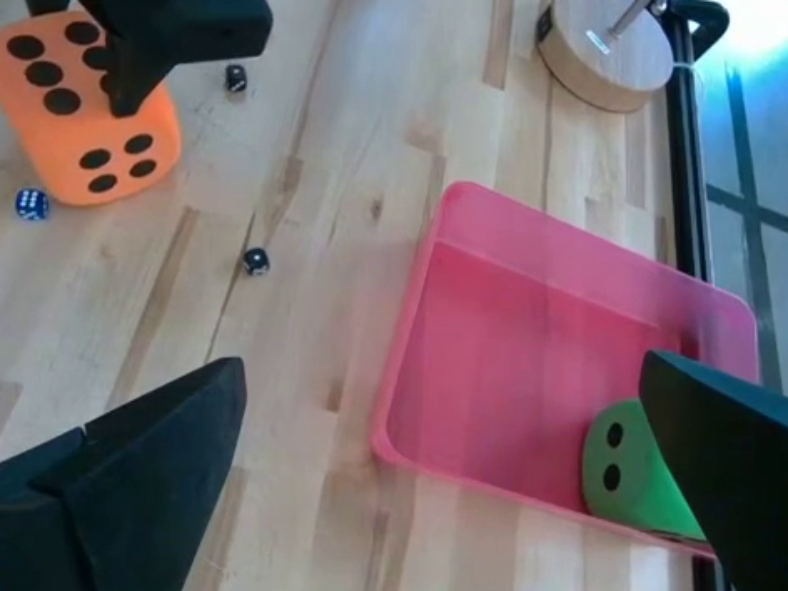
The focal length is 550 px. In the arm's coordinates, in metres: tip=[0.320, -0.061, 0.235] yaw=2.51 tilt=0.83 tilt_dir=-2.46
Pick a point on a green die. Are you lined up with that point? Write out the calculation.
Green die: pixel (631, 489)
Spot straight below the gripper: (307, 492)
Error right in the picture ≈ 0.189 m
Error up in the picture ≈ 0.002 m
Picture right, in the arm's axes = (cos(yaw), sin(yaw)) = (cos(2.51), sin(2.51)) = (-0.807, 0.590)
Picture up, in the arm's axes = (-sin(yaw), cos(yaw)) = (-0.590, -0.807)
Move = error right * picture right + error up * picture up = 0.189 * (-0.807, 0.590) + 0.002 * (-0.590, -0.807) = (-0.154, 0.110) m
Target = tip + move = (0.320, -0.061) + (-0.154, 0.110) = (0.166, 0.049) m
Distance to move = sqrt((-0.154)^2 + 0.110^2) = 0.189 m
Lined up (within 0.02 m)? 0.189 >= 0.02, so no
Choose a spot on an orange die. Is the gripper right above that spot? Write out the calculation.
Orange die: pixel (101, 154)
Spot straight below the gripper: (307, 492)
Error right in the picture ≈ -0.139 m
Error up in the picture ≈ 0.172 m
Picture right, in the arm's axes = (cos(yaw), sin(yaw)) = (cos(2.51), sin(2.51)) = (-0.807, 0.590)
Picture up, in the arm's axes = (-sin(yaw), cos(yaw)) = (-0.590, -0.807)
Move = error right * picture right + error up * picture up = -0.139 * (-0.807, 0.590) + 0.172 * (-0.590, -0.807) = (0.011, -0.221) m
Target = tip + move = (0.320, -0.061) + (0.011, -0.221) = (0.331, -0.282) m
Distance to move = sqrt(0.011^2 + (-0.221)^2) = 0.221 m
Lined up (within 0.02 m)? 0.221 >= 0.02, so no
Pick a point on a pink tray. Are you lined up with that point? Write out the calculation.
Pink tray: pixel (538, 311)
Spot straight below the gripper: (307, 492)
Error right in the picture ≈ 0.166 m
Error up in the picture ≈ 0.137 m
Picture right, in the arm's axes = (cos(yaw), sin(yaw)) = (cos(2.51), sin(2.51)) = (-0.807, 0.590)
Picture up, in the arm's axes = (-sin(yaw), cos(yaw)) = (-0.590, -0.807)
Move = error right * picture right + error up * picture up = 0.166 * (-0.807, 0.590) + 0.137 * (-0.590, -0.807) = (-0.215, -0.013) m
Target = tip + move = (0.320, -0.061) + (-0.215, -0.013) = (0.105, -0.074) m
Distance to move = sqrt((-0.215)^2 + (-0.013)^2) = 0.215 m
Lined up (within 0.02 m)? 0.215 >= 0.02, so no
